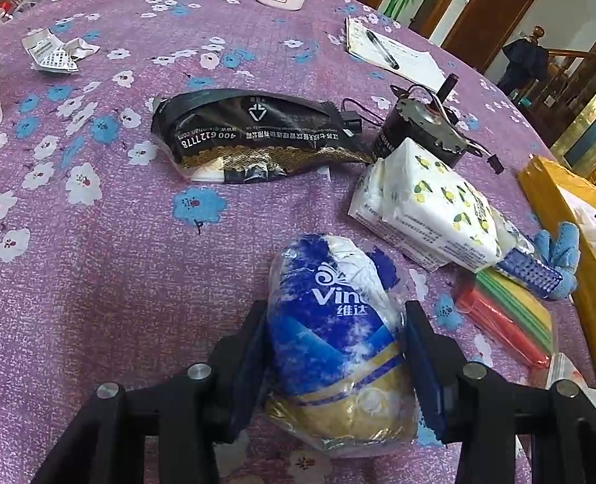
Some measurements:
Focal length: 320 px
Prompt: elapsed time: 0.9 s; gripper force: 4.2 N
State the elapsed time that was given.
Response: 0.9 s

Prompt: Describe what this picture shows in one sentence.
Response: A black gripper is positioned around a blue, white and gold plastic-wrapped package on a table with a purple flowered cloth, with a black pouch, tissue packs, a pen on paper and other small items around it.

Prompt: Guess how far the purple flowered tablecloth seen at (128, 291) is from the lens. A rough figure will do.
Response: 12 cm

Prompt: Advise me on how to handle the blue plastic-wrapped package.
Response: Grip it gently to avoid crushing it.

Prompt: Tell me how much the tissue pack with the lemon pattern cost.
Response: I can't tell its price from the photo.

